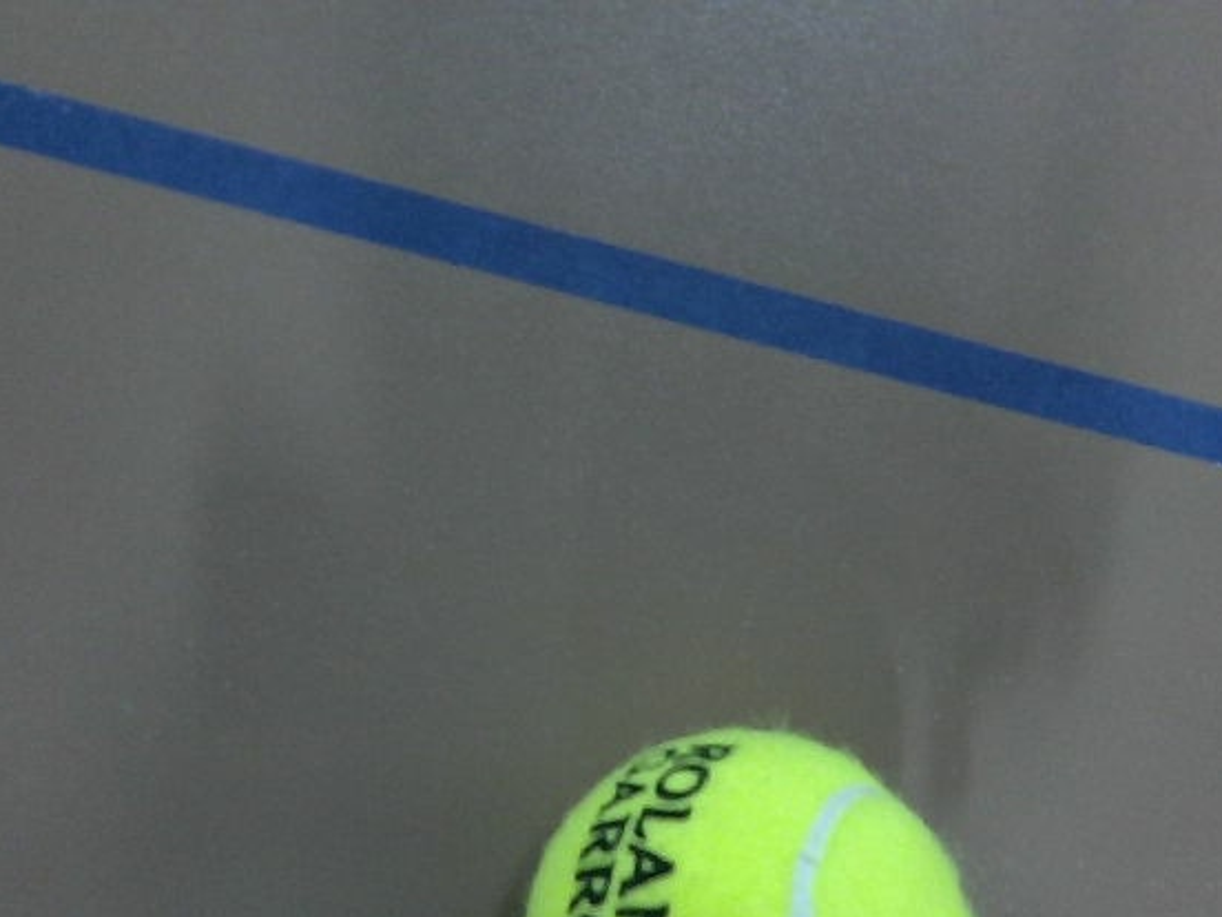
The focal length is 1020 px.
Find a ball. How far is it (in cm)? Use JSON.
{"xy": [742, 902], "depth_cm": 12.9}
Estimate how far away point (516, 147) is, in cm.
17.5
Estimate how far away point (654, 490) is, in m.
0.183
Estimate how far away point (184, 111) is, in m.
0.170
